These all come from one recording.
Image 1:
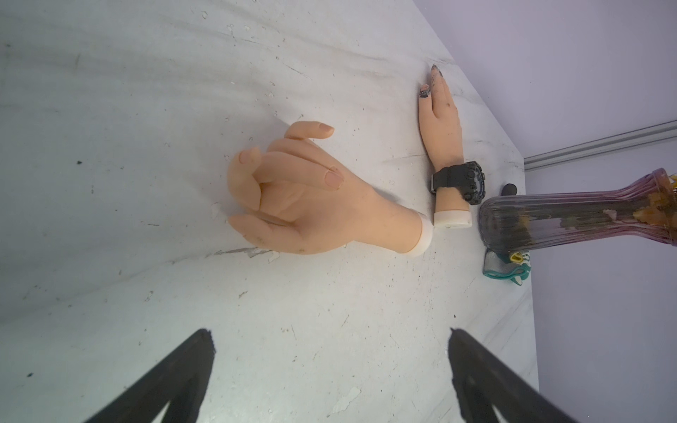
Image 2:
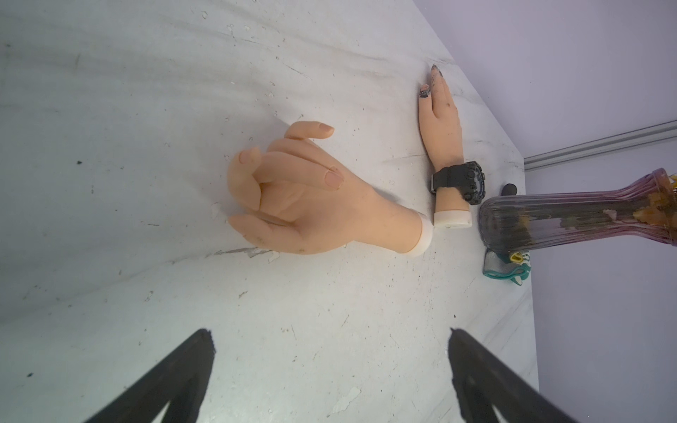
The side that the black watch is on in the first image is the right.
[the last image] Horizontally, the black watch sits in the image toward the right.
